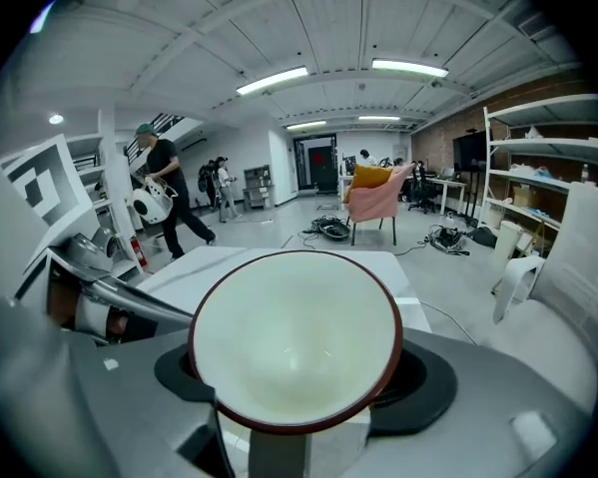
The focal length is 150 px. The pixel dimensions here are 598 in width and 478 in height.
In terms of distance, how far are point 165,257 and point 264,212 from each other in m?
2.629

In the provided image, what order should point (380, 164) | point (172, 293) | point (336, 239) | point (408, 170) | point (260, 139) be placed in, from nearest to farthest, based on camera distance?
point (172, 293)
point (408, 170)
point (336, 239)
point (380, 164)
point (260, 139)

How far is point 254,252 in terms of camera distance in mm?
651

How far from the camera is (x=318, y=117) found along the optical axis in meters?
4.064

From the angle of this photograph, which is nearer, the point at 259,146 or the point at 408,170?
the point at 408,170

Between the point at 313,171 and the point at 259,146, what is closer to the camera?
the point at 259,146

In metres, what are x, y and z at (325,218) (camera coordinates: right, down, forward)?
(0.373, -0.292, 2.076)

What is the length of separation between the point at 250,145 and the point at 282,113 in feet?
4.546

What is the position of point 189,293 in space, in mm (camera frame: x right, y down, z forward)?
(-358, 174, 407)

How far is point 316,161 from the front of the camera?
5487mm

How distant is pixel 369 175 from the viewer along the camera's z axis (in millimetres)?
1313

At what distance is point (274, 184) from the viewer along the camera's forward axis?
174.30 inches

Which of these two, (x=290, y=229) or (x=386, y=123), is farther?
(x=386, y=123)

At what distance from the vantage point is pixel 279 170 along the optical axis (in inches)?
184.87

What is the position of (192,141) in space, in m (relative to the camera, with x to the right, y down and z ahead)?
(-3.500, -3.317, 3.957)

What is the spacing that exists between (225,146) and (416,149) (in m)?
6.518

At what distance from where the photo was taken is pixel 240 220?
11.460 ft

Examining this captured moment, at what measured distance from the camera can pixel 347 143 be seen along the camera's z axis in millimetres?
4982

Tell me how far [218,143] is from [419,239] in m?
5.737

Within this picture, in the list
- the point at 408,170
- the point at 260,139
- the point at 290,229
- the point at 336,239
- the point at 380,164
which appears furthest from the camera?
the point at 260,139

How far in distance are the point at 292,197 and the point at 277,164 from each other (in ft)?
5.129

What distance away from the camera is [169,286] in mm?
441

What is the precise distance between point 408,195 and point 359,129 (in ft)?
9.619
